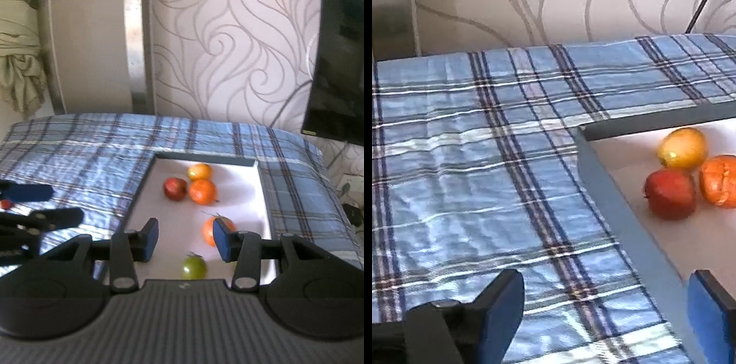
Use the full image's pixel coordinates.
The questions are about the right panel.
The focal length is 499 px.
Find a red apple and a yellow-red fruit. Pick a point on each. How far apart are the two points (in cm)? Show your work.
Red apple: at (670, 194), depth ≈ 30.7 cm
Yellow-red fruit: at (683, 147), depth ≈ 34.8 cm
Gap in the image plane ≈ 3.3 cm
Depth gap = 34.8 - 30.7 = 4.1 cm
Straight-line distance = √(gap in the image plane² + depth gap²) = √(3.3² + 4.1²) = 5.3 cm
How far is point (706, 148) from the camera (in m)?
0.36
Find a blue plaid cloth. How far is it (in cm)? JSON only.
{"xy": [375, 181], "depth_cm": 33.7}
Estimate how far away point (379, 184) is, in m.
0.33
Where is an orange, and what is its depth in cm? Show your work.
Location: (727, 181)
Opposite edges: (728, 154), (728, 209)
Size in pixels = 209 - 154 = 55 px
Physical size ≈ 3.6 cm
Depth = focal length · physical size / size in pixels = 499 · 3.6 / 55 = 32.7 cm
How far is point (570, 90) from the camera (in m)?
0.46
